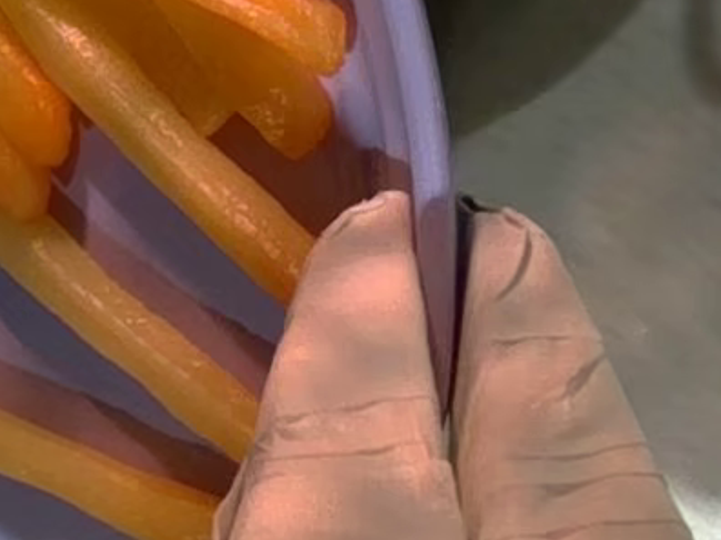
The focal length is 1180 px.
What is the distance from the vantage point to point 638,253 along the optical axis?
25.0 centimetres

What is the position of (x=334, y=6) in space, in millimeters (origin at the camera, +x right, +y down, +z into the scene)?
(-3, -31, 138)

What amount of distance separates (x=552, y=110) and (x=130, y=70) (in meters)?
0.124

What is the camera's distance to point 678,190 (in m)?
0.245

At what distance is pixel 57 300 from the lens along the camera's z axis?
0.159 m

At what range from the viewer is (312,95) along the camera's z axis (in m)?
0.141

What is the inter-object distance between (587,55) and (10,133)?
0.434 feet

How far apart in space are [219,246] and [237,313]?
0.038 ft

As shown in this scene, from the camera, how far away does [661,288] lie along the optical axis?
0.820 ft

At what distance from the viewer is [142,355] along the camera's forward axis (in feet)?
0.502

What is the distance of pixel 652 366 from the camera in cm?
25.4

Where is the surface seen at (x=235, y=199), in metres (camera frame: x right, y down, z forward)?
(-0.016, -0.009, 0.143)

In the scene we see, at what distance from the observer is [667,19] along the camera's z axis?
0.239m

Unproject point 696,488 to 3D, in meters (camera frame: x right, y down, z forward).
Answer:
(0.072, 0.047, 0.255)

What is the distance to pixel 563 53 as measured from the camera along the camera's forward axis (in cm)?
24.8

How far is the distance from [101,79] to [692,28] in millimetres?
136

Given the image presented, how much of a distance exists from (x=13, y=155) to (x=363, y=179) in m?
0.051
